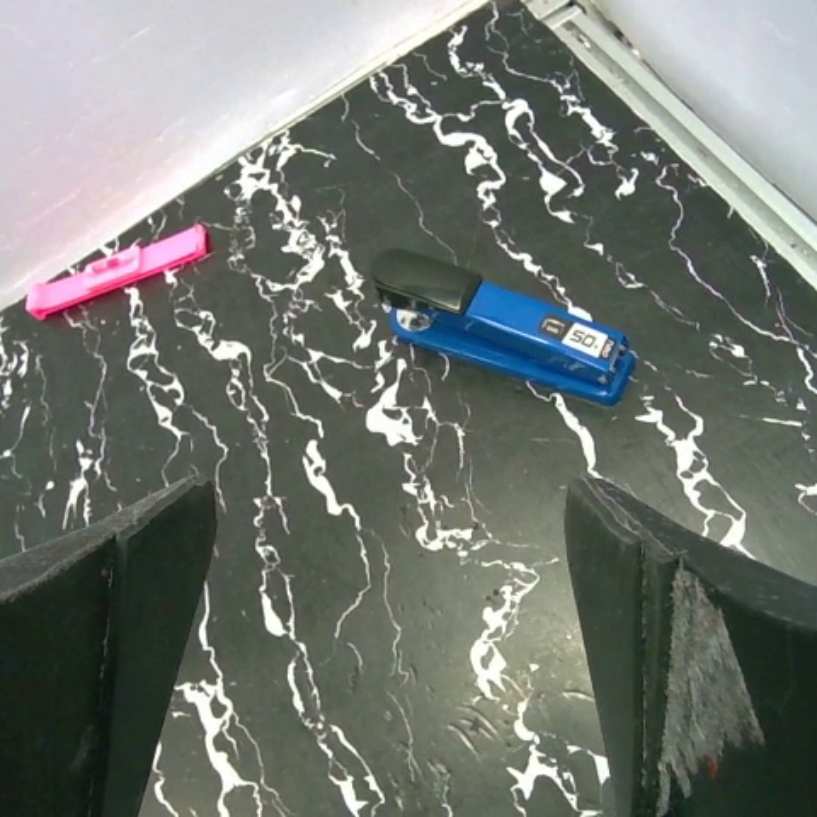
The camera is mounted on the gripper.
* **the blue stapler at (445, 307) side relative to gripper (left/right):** right
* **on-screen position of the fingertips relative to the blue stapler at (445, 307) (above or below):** below
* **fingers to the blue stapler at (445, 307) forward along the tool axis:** 18.7 cm
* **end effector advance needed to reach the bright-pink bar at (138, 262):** 34.1 cm
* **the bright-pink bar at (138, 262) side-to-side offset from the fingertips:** left: 20.8 cm
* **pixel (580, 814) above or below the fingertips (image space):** below
